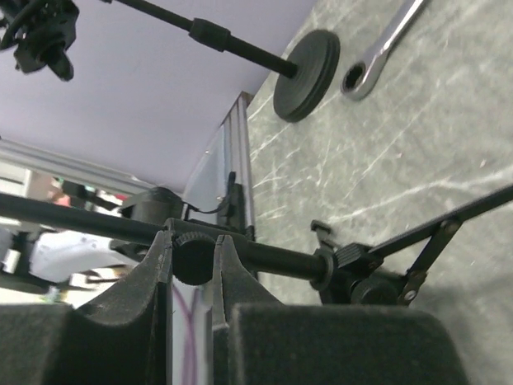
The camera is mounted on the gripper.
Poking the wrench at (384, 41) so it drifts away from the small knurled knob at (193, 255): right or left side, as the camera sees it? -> Left
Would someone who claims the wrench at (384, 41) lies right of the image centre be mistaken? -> No
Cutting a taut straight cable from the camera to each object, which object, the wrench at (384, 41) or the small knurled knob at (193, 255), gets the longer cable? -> The wrench
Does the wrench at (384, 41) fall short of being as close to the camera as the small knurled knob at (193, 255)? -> Yes
